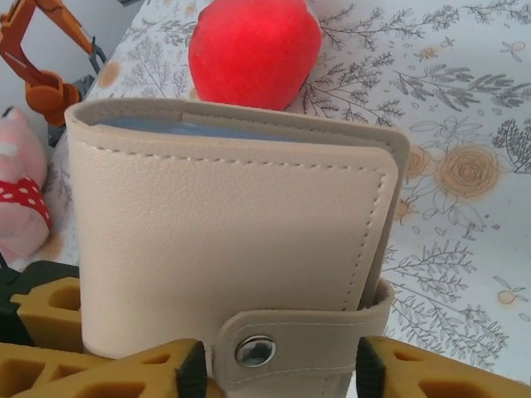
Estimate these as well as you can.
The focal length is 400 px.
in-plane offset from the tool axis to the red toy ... left by 1.9 centimetres, up by 5.9 centimetres
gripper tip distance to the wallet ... 3.2 centimetres
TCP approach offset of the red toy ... 24.1 centimetres
